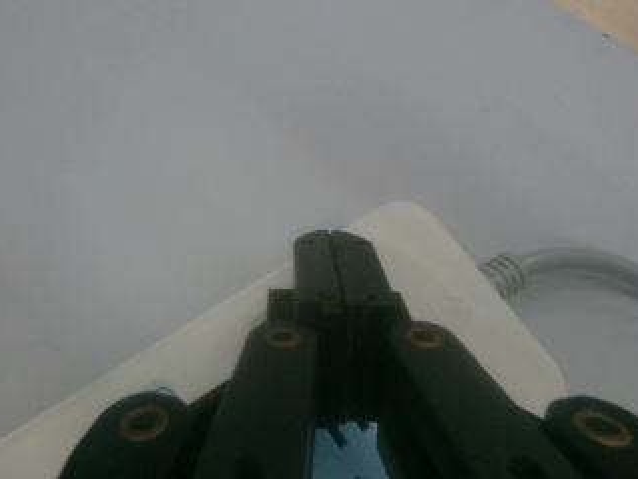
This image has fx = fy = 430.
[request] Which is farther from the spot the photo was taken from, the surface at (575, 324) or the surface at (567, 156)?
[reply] the surface at (567, 156)
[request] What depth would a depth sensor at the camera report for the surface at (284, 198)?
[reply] 15.5 centimeters
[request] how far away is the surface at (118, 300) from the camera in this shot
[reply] 13.6 centimeters
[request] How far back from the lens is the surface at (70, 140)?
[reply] 15.3 centimeters
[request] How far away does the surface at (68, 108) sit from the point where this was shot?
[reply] 15.7 centimeters
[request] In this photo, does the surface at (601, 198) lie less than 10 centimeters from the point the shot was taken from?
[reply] no
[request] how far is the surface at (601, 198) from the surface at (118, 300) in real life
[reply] 17.9 centimeters
